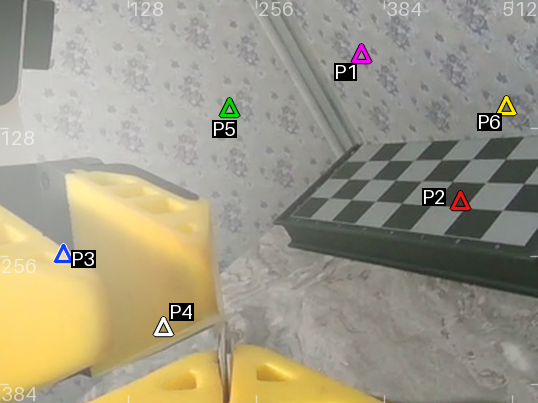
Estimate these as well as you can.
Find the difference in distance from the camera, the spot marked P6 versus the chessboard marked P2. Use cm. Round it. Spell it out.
eleven centimetres
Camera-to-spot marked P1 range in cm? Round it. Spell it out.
eighty centimetres
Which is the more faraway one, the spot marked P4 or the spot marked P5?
the spot marked P5
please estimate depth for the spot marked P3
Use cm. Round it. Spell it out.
ten centimetres
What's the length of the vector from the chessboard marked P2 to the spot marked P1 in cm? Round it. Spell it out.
thirty-two centimetres
